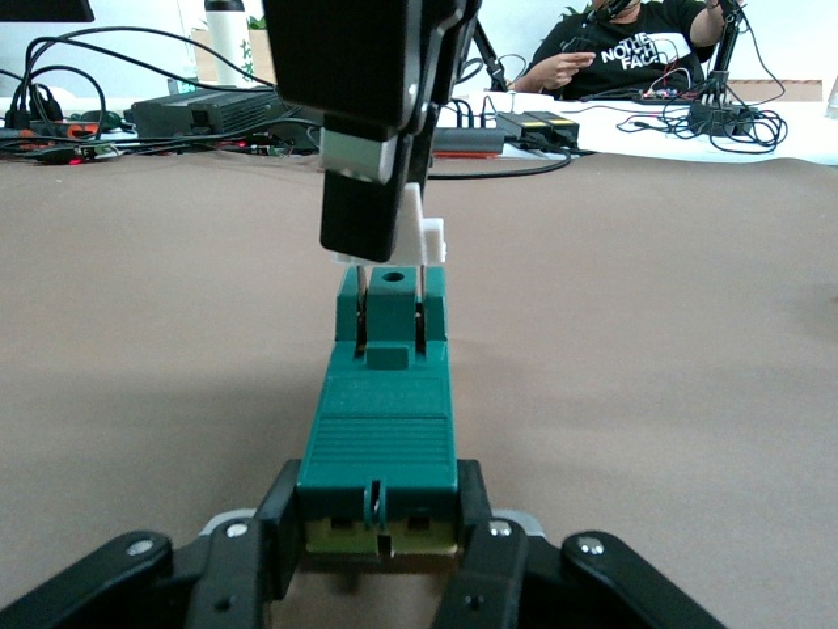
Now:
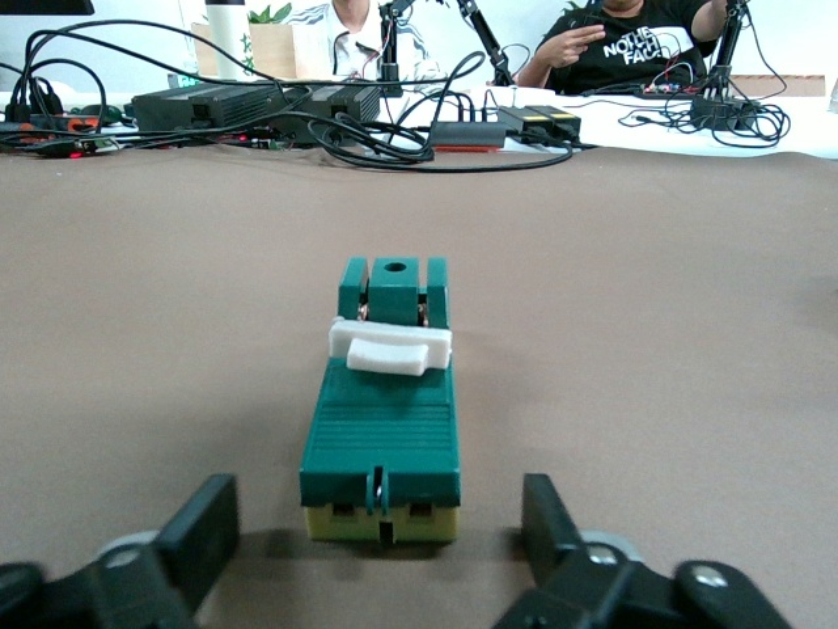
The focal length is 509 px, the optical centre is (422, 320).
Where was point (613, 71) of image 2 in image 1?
[610, 76]
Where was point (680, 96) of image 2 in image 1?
[678, 101]
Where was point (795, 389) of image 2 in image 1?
[793, 399]
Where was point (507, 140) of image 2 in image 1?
[505, 146]
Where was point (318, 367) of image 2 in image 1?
[317, 377]
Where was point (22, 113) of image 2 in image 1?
[22, 119]
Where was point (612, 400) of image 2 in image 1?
[610, 410]
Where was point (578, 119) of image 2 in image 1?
[576, 125]
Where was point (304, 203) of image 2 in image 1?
[303, 210]
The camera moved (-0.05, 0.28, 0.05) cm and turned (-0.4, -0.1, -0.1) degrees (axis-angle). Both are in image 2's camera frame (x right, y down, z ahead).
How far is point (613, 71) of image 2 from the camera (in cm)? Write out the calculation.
In image 1: (610, 76)
Lens distortion: small
With the camera's turn undone = (610, 76) rotated by (0.4, 0.1, 0.1) degrees = (612, 72)
Disparity in x = 612 − 613 = -1 px, too small to triangulate
Depth ≈ 154.4 cm
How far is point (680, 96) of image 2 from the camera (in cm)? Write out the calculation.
In image 1: (678, 101)
Lens distortion: small
With the camera's turn undone = (678, 101) rotated by (0.4, 0.1, 0.1) degrees = (680, 97)
Disparity in y = 97 − 96 = 1 px, too small to triangulate
Depth ≈ 107.0 cm
